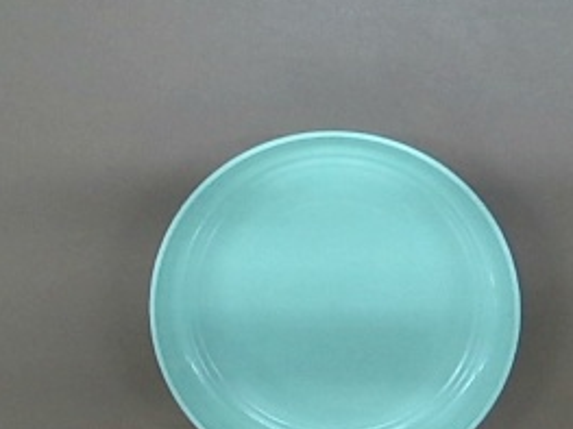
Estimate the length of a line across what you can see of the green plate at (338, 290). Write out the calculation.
True size ~ 19.9 cm
Edge pixels: (151, 310), (519, 310)
Size in pixels = 519 - 151 = 368 px
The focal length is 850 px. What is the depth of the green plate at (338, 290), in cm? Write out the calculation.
Distance from the camera = focal length * true size / size in pixels = 850 * 19.9 / 368 = 46.0 cm
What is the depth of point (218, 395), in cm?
47.7
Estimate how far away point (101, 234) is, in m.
0.481
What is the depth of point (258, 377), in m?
0.482
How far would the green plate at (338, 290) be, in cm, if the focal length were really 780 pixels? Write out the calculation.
Distance from the camera = focal length * true size / size in pixels = 780 * 19.9 / 368 = 42.2 cm
